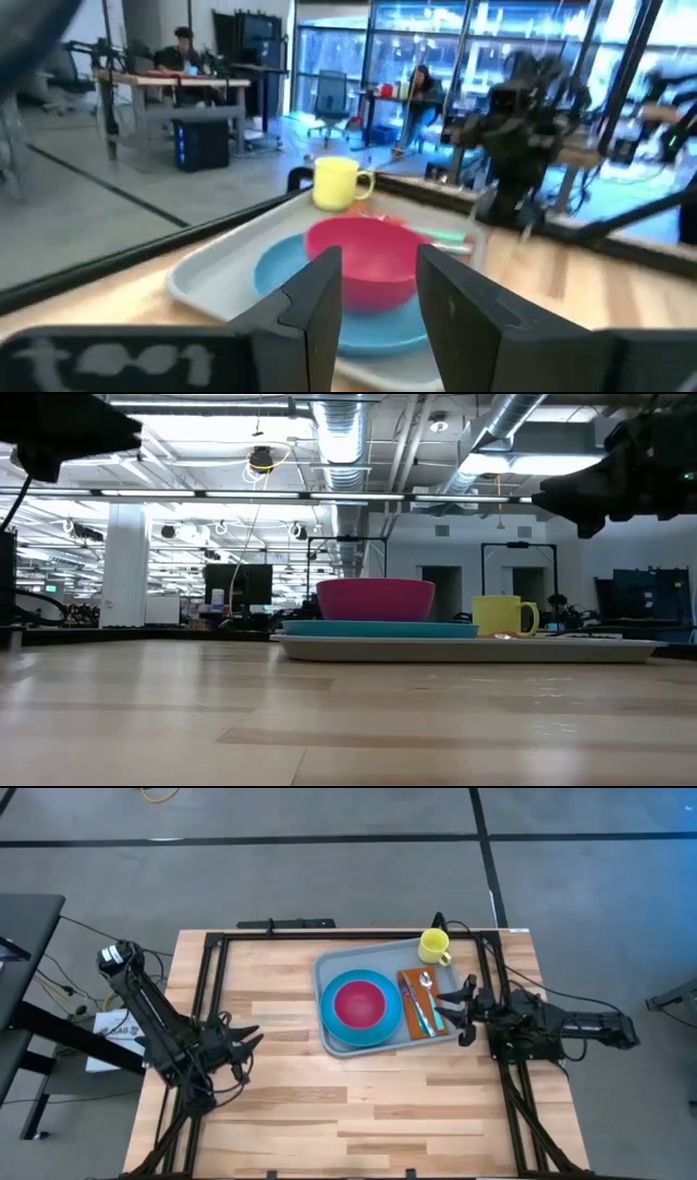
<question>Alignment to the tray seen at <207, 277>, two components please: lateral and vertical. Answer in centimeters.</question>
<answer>20 to the left, 19 down</answer>
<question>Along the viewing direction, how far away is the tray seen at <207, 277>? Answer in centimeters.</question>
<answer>46</answer>
